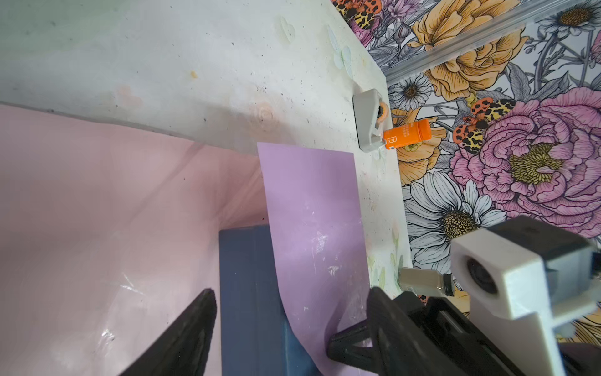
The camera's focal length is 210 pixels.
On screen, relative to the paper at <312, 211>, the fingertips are lower.
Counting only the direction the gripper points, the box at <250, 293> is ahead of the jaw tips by 4.7 centimetres.
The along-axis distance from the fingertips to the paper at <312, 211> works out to 7.7 centimetres.
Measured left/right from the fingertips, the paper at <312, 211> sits 1.7 centimetres to the right.
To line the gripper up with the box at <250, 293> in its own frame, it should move 3.1 centimetres to the left and 5.6 centimetres down.
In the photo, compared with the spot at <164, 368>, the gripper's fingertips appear higher.
